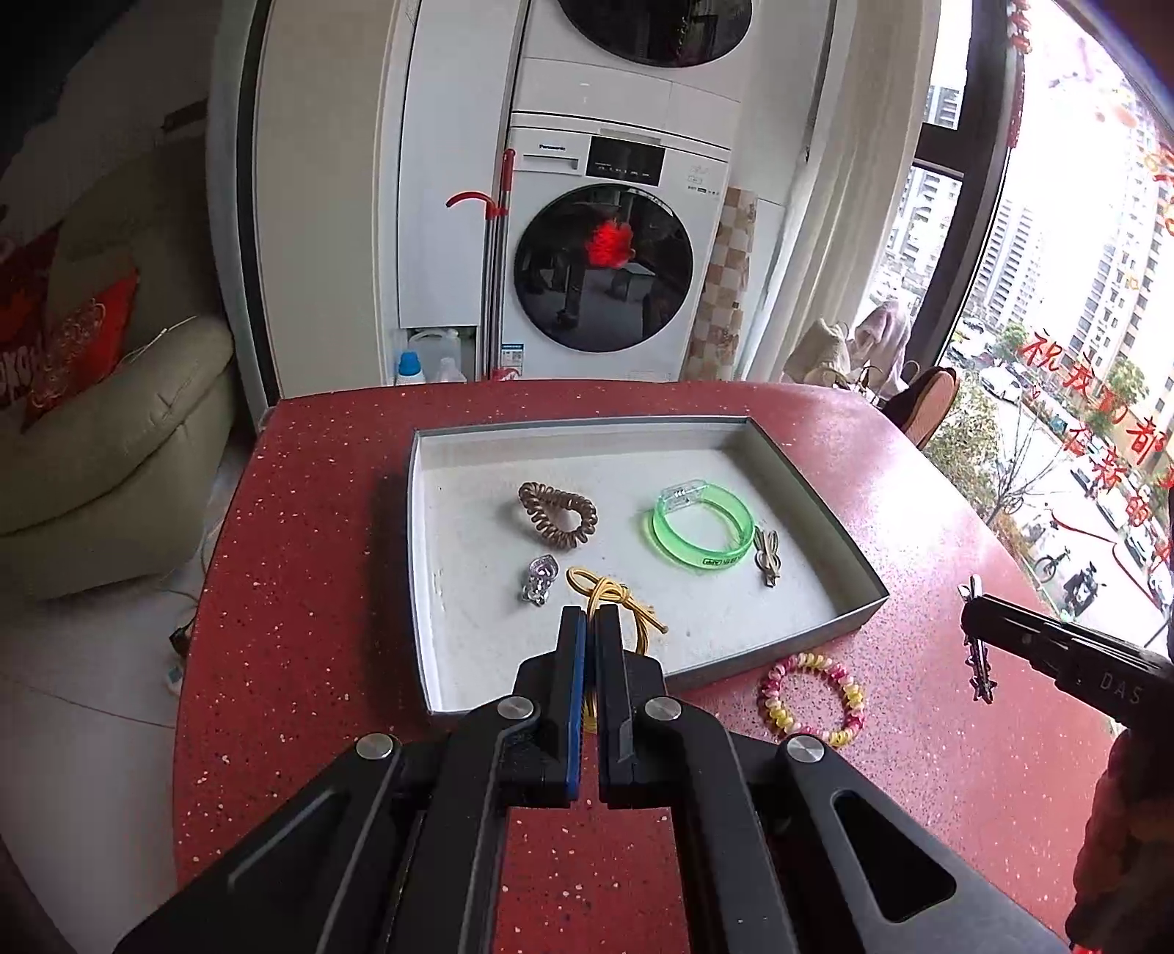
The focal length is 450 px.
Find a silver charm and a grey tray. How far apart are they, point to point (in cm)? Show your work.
Silver charm: at (538, 580), depth ≈ 26.9 cm
Grey tray: at (836, 528), depth ≈ 30.8 cm
Difference across the image ≈ 21.9 cm
Depth difference = 30.8 - 26.9 = 3.9 cm
Total distance = sqrt(difference across the image^2 + depth difference^2) = sqrt(21.9^2 + 3.9^2) = 22.2 cm
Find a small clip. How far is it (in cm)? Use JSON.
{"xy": [767, 553], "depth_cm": 31.2}
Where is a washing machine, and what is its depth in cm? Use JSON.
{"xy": [609, 257], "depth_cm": 109.3}
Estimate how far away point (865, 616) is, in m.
0.262
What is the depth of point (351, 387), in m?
0.896
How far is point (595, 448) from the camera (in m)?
0.370
